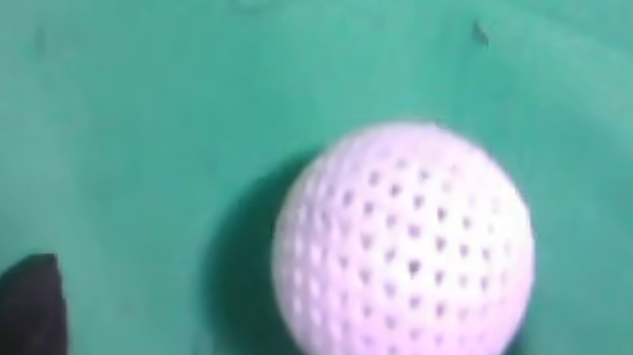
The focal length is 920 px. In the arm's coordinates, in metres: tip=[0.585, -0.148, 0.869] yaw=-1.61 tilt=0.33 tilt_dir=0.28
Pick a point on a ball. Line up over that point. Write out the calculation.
Ball: at (406, 260)
Spot straight below the gripper: (367, 212)
Offset right in the image ≈ 0.005 m
Offset up in the image ≈ -0.007 m
Image right, in the arm's axes = (cos(yaw), sin(yaw)) = (cos(-1.61), sin(-1.61)) = (-0.039, -0.999)
Image up, in the arm's axes = (-sin(yaw), cos(yaw)) = (0.999, -0.039)
Move = offset right × image right + offset up × image up = 0.005 × (-0.039, -0.999) + (-0.007) × (0.999, -0.039) = (-0.007, -0.005) m
Target = tip + move = (0.585, -0.148) + (-0.007, -0.005) = (0.578, -0.153) m
Distance to move = √((-0.007)² + (-0.005)²) = 0.009 m
Lined up already (within 0.02 m)? 0.009 < 0.02, so yes
